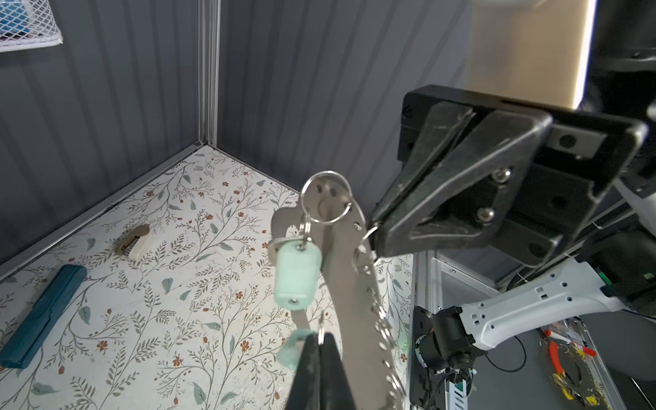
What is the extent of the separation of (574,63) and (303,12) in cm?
56.7

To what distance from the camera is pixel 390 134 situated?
62.5cm

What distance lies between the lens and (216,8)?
57.6 cm

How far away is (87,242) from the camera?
1.513 ft

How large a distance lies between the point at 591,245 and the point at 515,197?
0.360 metres

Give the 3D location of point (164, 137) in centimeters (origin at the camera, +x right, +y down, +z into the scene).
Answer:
(-43.2, -16.7, 64.3)

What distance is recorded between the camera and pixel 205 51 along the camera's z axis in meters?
0.631

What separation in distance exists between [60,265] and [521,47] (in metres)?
0.661

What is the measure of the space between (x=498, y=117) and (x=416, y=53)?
0.490 metres

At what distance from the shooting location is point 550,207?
0.124 m

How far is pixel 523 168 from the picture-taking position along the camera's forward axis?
0.115 metres

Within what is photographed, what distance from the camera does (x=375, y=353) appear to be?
116mm

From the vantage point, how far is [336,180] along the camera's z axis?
11.0 centimetres

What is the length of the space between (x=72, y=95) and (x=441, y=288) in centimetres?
89.3

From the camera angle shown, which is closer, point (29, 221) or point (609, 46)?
point (609, 46)

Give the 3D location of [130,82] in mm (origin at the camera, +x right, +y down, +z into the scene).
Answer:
(-401, -233, 489)

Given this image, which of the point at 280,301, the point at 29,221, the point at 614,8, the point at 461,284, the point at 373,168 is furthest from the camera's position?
the point at 461,284

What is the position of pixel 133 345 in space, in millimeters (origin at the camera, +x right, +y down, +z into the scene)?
(-315, 211, 389)

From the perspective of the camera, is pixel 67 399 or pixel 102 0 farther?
pixel 102 0

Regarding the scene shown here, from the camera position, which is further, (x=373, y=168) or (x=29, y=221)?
(x=373, y=168)

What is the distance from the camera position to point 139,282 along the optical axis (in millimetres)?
450

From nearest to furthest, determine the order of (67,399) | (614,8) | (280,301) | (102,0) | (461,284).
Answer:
(280,301) → (614,8) → (67,399) → (102,0) → (461,284)

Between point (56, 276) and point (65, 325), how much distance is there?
0.075m
